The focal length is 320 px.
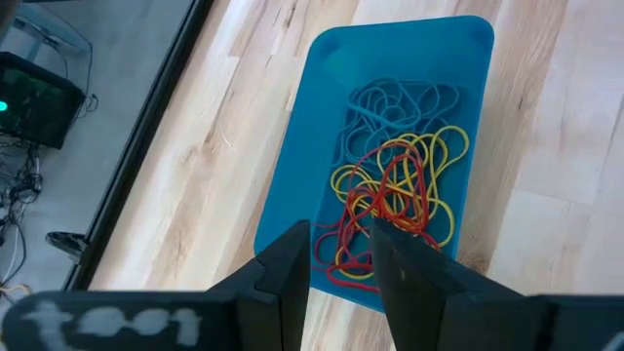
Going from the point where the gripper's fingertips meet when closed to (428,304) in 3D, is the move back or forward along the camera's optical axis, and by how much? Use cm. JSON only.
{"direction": "back", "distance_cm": 4.4}

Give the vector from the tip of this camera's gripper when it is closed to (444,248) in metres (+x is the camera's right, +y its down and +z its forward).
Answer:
(0.080, 0.029, 0.108)

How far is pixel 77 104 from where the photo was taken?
229.0 centimetres

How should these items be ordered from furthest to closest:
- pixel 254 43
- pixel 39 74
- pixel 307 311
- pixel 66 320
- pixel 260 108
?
pixel 39 74, pixel 254 43, pixel 260 108, pixel 307 311, pixel 66 320

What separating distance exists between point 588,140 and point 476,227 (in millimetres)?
90

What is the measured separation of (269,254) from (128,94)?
2436 mm

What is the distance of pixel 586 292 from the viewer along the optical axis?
18.6 cm

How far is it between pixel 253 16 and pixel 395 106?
238 millimetres

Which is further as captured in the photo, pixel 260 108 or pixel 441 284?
pixel 260 108

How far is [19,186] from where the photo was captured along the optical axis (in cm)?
232.5

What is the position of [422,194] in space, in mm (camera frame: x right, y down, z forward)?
(78, 11, 227)

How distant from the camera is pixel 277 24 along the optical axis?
366 mm

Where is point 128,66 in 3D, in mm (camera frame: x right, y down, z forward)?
(-1299, -784, 2188)

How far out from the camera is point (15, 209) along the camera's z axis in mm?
2323

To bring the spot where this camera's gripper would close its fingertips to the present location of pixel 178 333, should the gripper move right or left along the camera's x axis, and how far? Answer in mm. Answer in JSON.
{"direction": "left", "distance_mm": 26}

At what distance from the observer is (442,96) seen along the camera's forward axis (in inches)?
9.91

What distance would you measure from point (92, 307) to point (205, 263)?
0.999ft

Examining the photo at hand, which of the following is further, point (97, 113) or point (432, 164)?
point (97, 113)

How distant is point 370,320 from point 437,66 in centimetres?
19.9

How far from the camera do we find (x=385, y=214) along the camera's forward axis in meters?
0.232

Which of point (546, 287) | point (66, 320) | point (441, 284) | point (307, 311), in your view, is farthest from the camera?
point (307, 311)

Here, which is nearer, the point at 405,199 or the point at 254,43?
the point at 405,199

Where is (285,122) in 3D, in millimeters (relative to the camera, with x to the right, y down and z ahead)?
(-29, -57, 322)

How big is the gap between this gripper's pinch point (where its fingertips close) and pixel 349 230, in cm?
14.7

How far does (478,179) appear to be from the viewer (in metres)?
0.228

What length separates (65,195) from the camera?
208.8cm

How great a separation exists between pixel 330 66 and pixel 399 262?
0.706 feet
